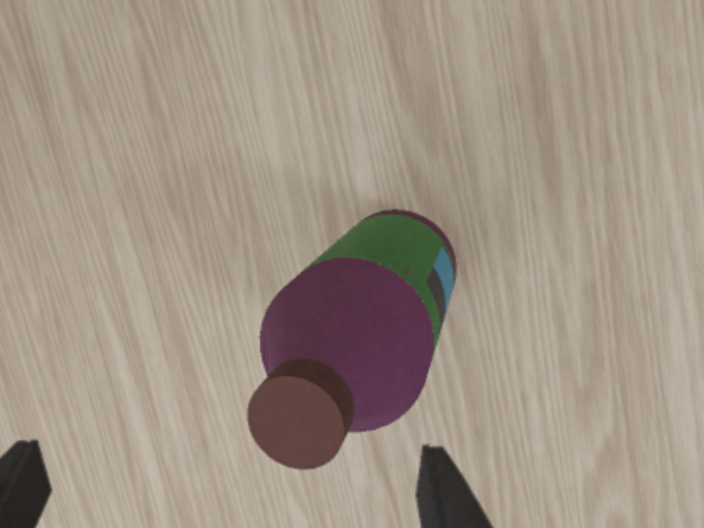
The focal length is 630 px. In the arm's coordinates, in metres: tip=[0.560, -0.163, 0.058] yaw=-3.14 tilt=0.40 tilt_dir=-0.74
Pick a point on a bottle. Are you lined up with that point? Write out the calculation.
Bottle: pixel (352, 338)
Where the gripper would land: (366, 286)
Offset right in the image ≈ 0.000 m
Offset up in the image ≈ -0.011 m
Image right, in the arm's axes = (cos(yaw), sin(yaw)) = (cos(-3.14), sin(-3.14)) = (-1.000, -0.002)
Image up, in the arm's axes = (-sin(yaw), cos(yaw)) = (0.002, -1.000)
Move = offset right * image right + offset up * image up = 0.000 * (-1.000, -0.002) + (-0.011) * (0.002, -1.000) = (0.000, 0.011) m
Target = tip + move = (0.560, -0.163) + (0.000, 0.011) = (0.560, -0.152) m
Distance to move = sqrt(0.000^2 + 0.011^2) = 0.011 m
Lined up (within 0.02 m)? 0.011 < 0.02, so yes
